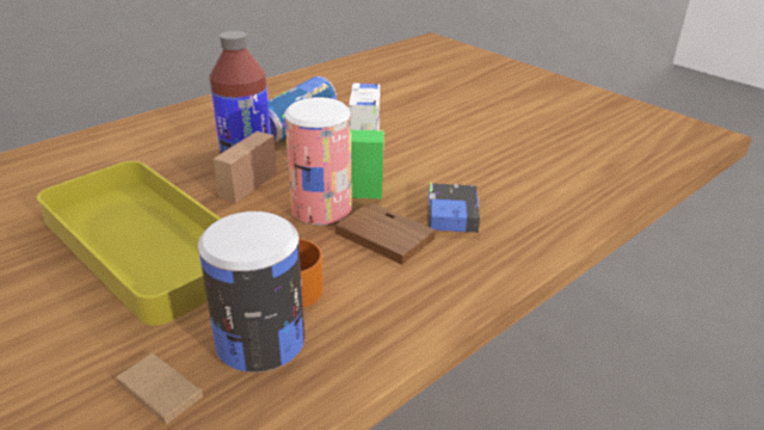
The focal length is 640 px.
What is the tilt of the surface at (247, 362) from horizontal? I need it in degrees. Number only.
90
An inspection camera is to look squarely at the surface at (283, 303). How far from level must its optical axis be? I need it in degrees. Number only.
0
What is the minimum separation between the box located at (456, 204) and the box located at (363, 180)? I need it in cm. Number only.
5.3
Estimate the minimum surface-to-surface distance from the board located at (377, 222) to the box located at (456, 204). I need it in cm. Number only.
0.8
